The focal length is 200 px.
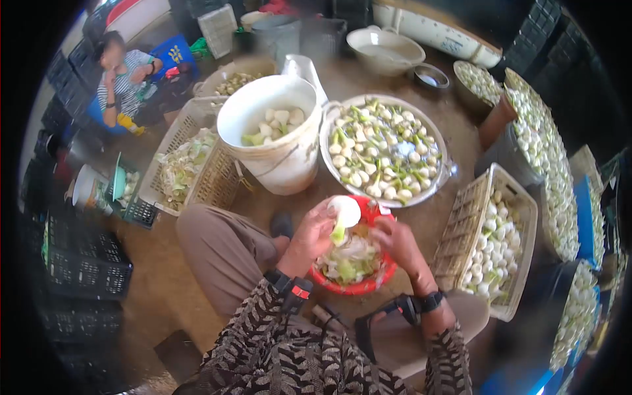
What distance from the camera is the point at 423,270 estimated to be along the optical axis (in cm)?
32.8

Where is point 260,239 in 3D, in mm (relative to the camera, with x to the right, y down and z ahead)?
(-191, 101, 554)

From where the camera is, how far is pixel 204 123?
80.4 cm

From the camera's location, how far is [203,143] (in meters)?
0.681

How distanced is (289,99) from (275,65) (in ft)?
1.676

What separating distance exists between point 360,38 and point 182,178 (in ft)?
4.620

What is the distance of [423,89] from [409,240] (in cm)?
126.7

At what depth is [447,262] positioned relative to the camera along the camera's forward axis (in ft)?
2.056

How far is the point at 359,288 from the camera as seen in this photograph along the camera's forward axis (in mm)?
520

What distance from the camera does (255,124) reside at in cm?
71.7

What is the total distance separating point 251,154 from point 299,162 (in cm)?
17.7

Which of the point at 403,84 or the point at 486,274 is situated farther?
the point at 403,84

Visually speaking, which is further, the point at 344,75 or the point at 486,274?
the point at 344,75

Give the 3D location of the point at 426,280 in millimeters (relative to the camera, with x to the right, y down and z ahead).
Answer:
(187, 143, 326)

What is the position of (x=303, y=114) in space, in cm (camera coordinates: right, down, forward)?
(-8.6, -33.7, 69.7)

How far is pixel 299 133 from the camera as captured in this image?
49.8 cm

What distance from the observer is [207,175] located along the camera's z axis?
2.110 feet

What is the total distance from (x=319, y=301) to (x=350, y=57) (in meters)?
1.308

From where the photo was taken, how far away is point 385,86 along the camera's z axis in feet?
3.492

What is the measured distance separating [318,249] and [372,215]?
0.276 meters
